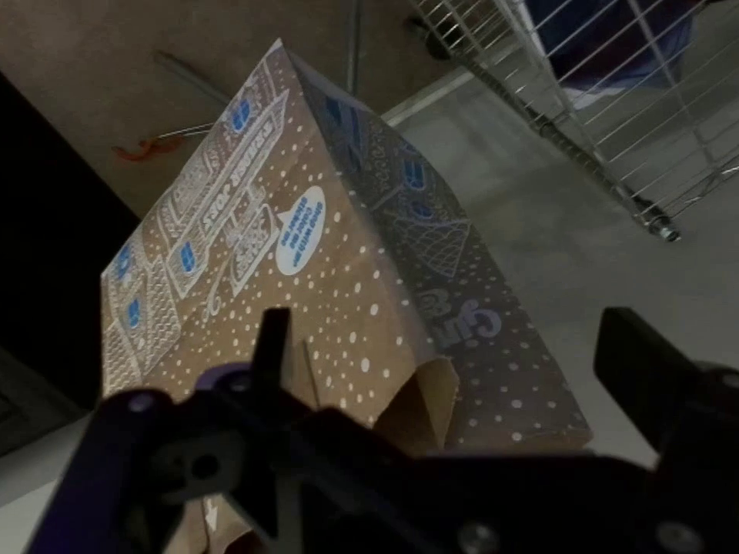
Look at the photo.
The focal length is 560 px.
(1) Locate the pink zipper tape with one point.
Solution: No pink zipper tape in view
(2) What is the depth value of the spot at column 706, row 297, in inches? A rough figure will do. Just the number.
Solution: 30
